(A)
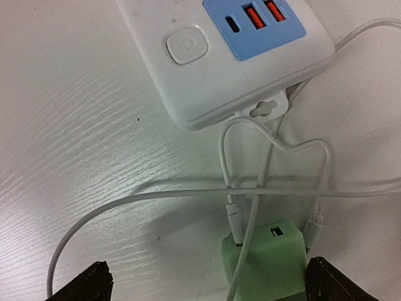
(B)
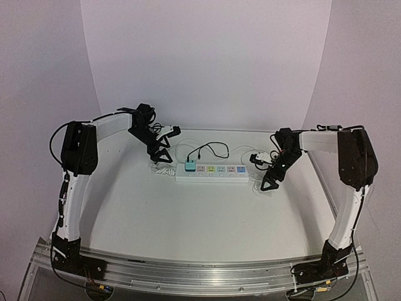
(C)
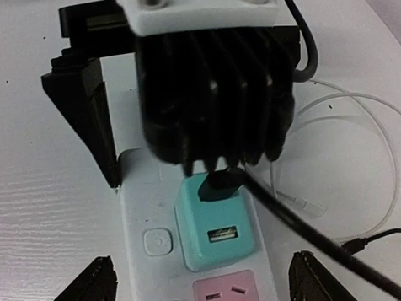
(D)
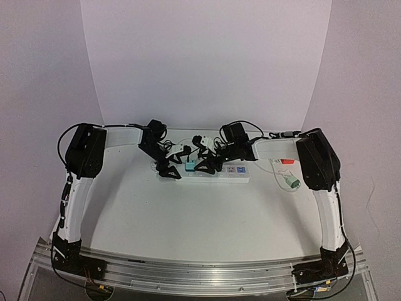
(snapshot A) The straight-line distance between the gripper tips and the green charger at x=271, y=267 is 30mm.
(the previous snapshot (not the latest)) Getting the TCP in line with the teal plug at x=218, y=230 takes 7mm to the right and 1mm up.
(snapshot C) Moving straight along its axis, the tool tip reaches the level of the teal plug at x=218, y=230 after 21mm.
